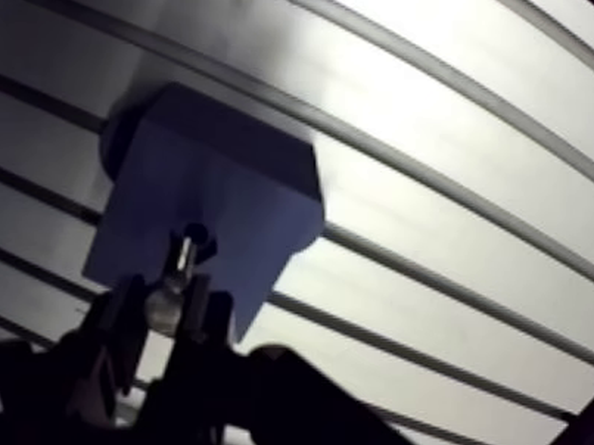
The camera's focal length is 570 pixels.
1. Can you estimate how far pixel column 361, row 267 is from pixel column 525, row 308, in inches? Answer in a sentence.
The real-world distance between pixel column 525, row 308 and pixel column 361, row 267 is approximately 4.2 inches.
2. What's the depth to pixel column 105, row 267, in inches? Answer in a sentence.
The estimated depth of pixel column 105, row 267 from the camera is 8.7 inches.
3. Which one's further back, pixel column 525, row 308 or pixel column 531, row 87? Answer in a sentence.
For pixel column 525, row 308 versus pixel column 531, row 87, the deeper object is pixel column 525, row 308.
